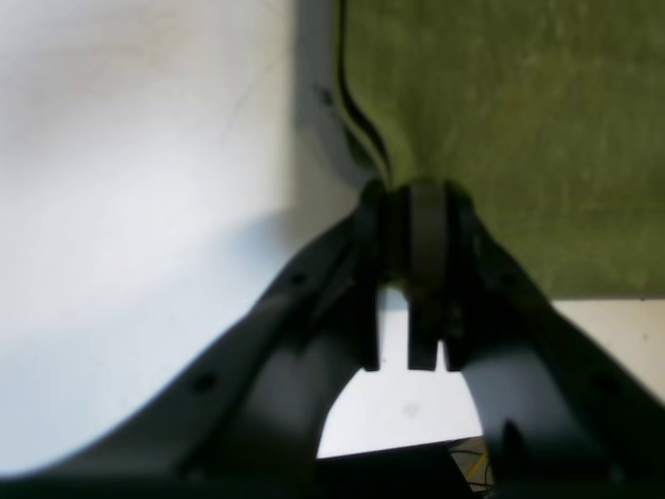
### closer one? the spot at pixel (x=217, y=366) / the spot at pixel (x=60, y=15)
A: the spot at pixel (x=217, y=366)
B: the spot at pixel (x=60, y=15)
A

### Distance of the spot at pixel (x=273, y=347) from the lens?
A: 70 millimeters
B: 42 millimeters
A

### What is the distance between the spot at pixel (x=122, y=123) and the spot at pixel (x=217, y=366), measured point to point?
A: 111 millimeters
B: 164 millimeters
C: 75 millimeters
C

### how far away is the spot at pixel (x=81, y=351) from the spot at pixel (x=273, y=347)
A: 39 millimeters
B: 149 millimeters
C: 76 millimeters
C

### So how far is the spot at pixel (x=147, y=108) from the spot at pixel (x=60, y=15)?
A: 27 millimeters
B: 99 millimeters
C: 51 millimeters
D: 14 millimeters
A

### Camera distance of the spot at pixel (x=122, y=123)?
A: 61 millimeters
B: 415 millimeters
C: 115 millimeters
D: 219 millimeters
C

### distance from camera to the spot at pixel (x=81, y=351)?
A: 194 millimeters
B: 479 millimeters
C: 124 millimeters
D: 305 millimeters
C

